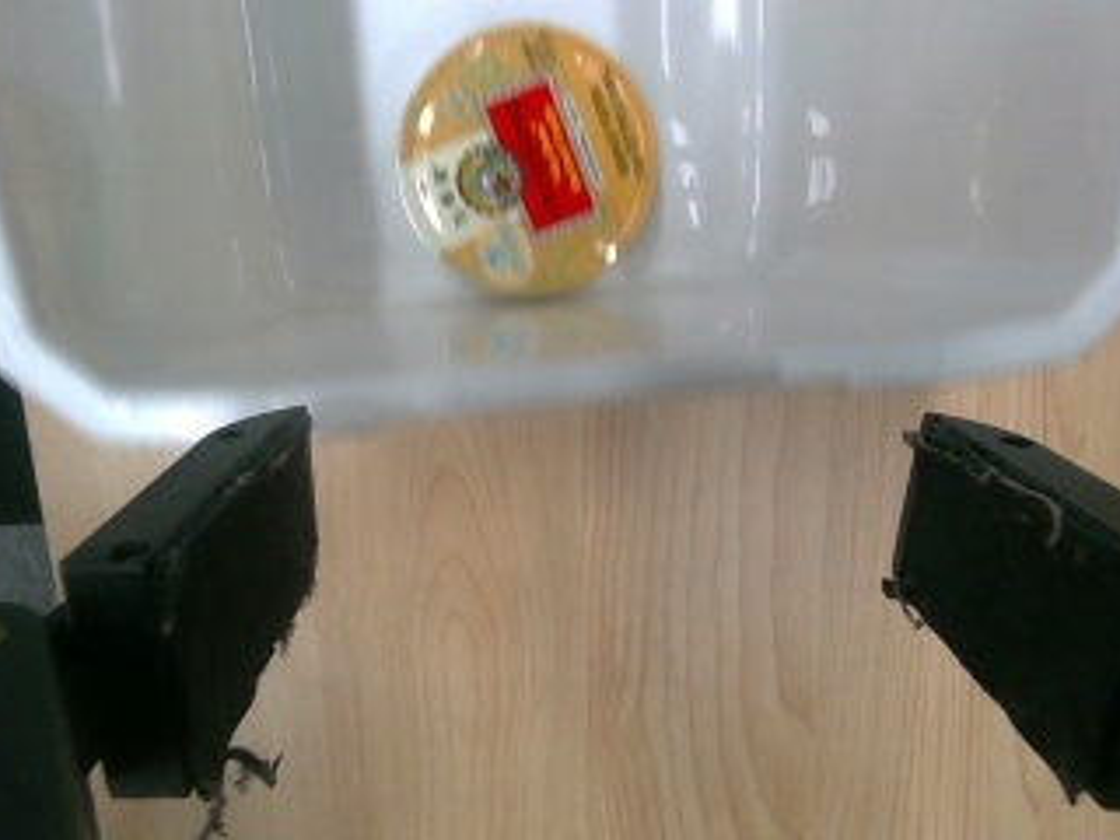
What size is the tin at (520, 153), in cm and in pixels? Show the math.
True size ≈ 7.1 cm
Opposite edges: (435, 68), (621, 253)
Size in pixels = √((621 − 435)² + (253 − 68)²) = 262 px
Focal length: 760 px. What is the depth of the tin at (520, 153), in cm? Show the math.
Distance = focal length × true size / size in pixels = 760 × 7.1 / 262 = 20.6 cm
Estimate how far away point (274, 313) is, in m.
0.224
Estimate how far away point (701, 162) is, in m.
0.237
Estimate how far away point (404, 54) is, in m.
0.221
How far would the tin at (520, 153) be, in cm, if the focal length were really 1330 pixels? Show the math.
Distance = focal length × true size / size in pixels = 1330 × 7.1 / 262 = 36.0 cm
